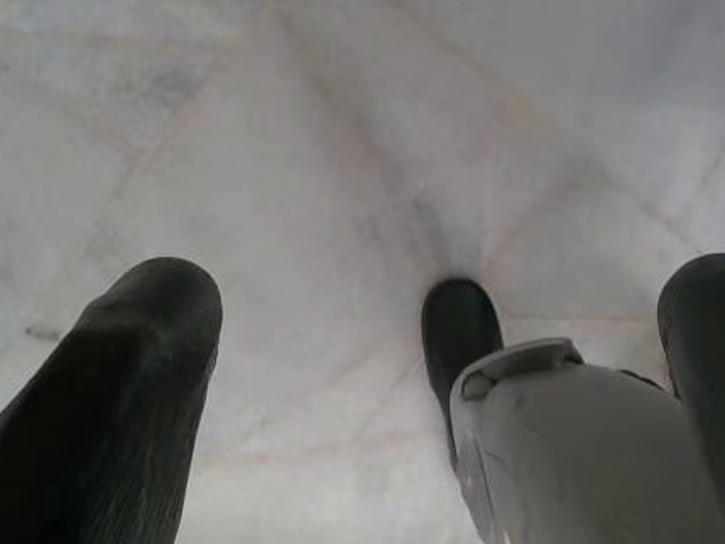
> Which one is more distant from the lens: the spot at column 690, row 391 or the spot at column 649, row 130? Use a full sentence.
Of the pair the spot at column 690, row 391 and the spot at column 649, row 130, the one farther out is the spot at column 649, row 130.
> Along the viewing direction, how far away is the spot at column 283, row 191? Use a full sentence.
The estimated depth of the spot at column 283, row 191 from the camera is 59.2 centimeters.
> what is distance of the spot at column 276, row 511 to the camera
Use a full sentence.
As far as I can tell, the spot at column 276, row 511 is 61.5 centimeters from the camera.
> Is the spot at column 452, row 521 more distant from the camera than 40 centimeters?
yes
